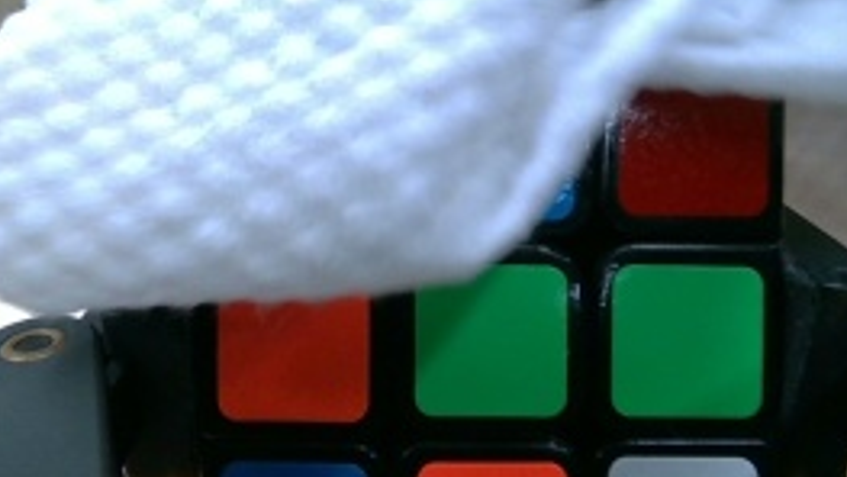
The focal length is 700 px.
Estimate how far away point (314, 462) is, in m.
0.072
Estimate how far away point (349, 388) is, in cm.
7.3
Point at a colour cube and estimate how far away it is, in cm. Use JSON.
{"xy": [491, 407], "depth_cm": 7.2}
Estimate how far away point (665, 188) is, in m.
0.072
